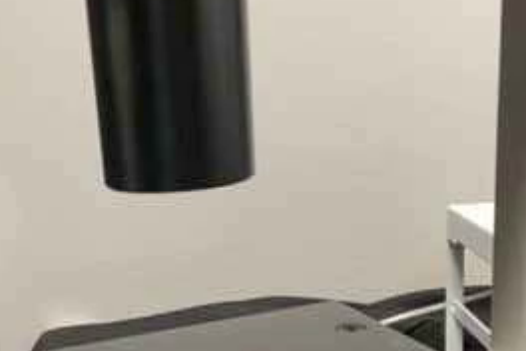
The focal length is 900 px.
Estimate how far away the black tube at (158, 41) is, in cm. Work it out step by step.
Real size ~ 4.4 cm
Opposite edges: (92, 41), (246, 41)
Size in pixels = 246 - 92 = 154 px
Depth = focal length * real size / size in pixels = 900 * 4.4 / 154 = 25.7 cm
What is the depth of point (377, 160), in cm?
111.6
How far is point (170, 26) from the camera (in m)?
0.248
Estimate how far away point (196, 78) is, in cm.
25.4
